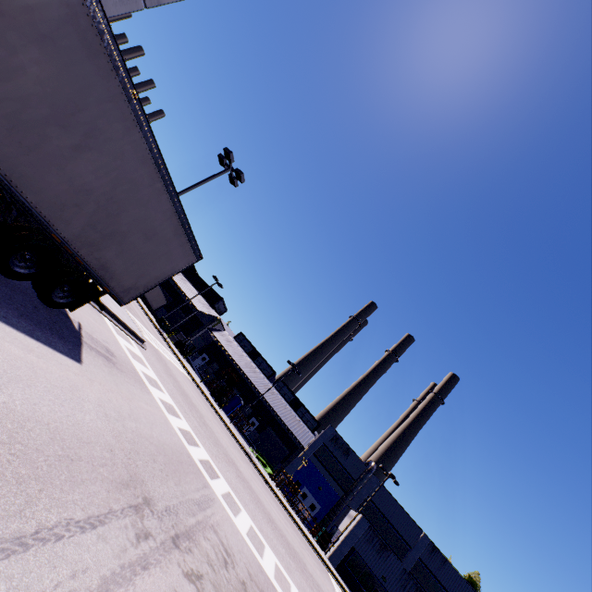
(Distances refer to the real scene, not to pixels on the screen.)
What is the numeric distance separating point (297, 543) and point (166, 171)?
2232cm

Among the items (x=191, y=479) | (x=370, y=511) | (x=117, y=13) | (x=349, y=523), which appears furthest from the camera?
(x=370, y=511)

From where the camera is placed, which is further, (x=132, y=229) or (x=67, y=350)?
(x=132, y=229)

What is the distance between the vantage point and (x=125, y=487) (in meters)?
4.81

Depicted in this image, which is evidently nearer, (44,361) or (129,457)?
(44,361)

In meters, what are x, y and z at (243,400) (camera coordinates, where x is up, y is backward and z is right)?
(-17.55, -49.47, -8.73)

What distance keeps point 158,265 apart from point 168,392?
7952 mm

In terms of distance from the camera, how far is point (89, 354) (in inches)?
299

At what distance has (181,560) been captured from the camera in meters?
4.86

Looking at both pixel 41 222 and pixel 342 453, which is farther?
pixel 342 453

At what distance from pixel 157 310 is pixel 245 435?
82.5 ft

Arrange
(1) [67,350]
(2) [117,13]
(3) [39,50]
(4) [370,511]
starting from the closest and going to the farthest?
(3) [39,50]
(1) [67,350]
(2) [117,13]
(4) [370,511]

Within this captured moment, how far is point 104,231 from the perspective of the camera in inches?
274

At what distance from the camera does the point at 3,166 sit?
5.02m

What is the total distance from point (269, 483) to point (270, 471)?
957cm

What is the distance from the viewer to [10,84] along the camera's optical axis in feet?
14.6

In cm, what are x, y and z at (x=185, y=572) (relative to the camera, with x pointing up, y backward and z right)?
(-440, -472, -176)

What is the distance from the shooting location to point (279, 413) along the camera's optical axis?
4362cm

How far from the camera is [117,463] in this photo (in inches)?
201

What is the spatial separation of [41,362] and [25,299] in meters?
2.14

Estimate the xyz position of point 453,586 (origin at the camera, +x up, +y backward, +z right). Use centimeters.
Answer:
(-3289, -3347, 1783)

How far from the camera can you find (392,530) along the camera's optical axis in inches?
1414

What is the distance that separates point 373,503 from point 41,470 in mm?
43162
